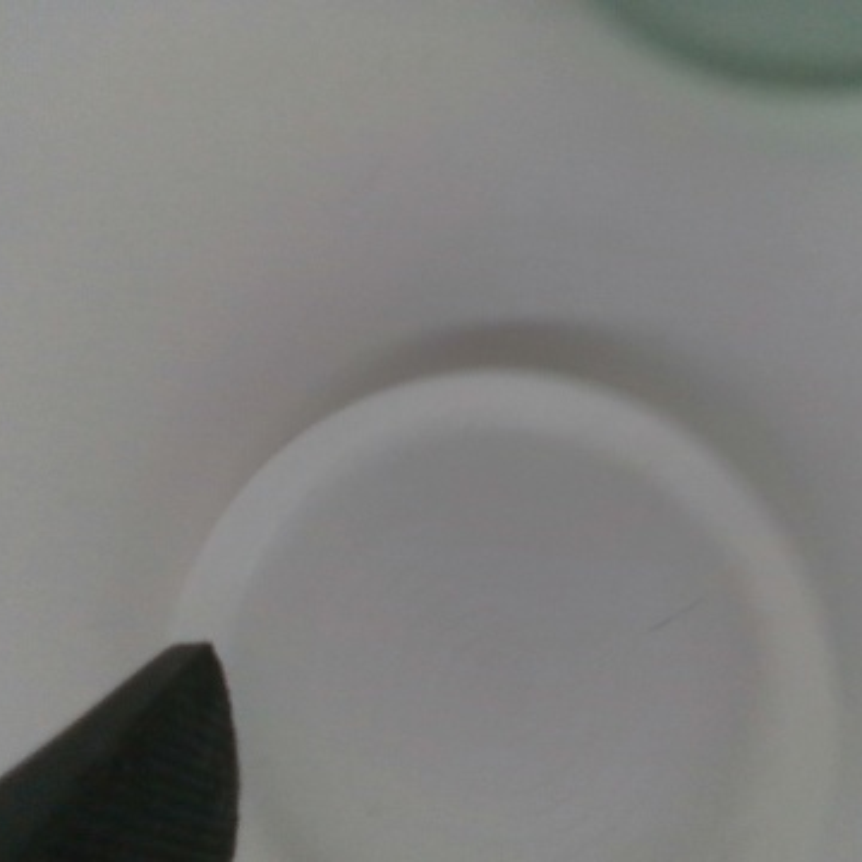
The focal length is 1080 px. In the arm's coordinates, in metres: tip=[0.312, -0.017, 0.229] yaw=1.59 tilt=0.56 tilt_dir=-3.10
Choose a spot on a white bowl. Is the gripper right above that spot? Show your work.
White bowl: pixel (516, 626)
Where the gripper would land: (579, 655)
Error right in the picture ≈ -0.018 m
Error up in the picture ≈ 0.009 m
Picture right, in the arm's axes = (cos(yaw), sin(yaw)) = (cos(1.59), sin(1.59)) = (-0.019, 1.000)
Picture up, in the arm's axes = (-sin(yaw), cos(yaw)) = (-1.000, -0.019)
Move = error right × picture right + error up × picture up = -0.018 × (-0.019, 1.000) + 0.009 × (-1.000, -0.019) = (-0.009, -0.018) m
New position = tip + move = (0.312, -0.017) + (-0.009, -0.018) = (0.303, -0.035) m
Distance to move = √((-0.009)² + (-0.018)²) = 0.02012 m
Lined up (within 0.02 m)? 0.02012 ≥ 0.02, so no
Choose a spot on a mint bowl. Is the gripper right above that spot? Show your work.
Mint bowl: pixel (810, 37)
Where the gripper would land: (579, 655)
Error right in the picture ≈ 0.083 m
Error up in the picture ≈ 0.188 m
Picture right, in the arm's axes = (cos(yaw), sin(yaw)) = (cos(1.59), sin(1.59)) = (-0.019, 1.000)
Picture up, in the arm's axes = (-sin(yaw), cos(yaw)) = (-1.000, -0.019)
Move = error right × picture right + error up × picture up = 0.083 × (-0.019, 1.000) + 0.188 × (-1.000, -0.019) = (-0.190, 0.079) m
New position = tip + move = (0.312, -0.017) + (-0.190, 0.079) = (0.122, 0.062) m
Distance to move = √((-0.190)² + 0.079²) = 0.206 m
Lined up (within 0.02 m)? 0.206 ≥ 0.02, so no
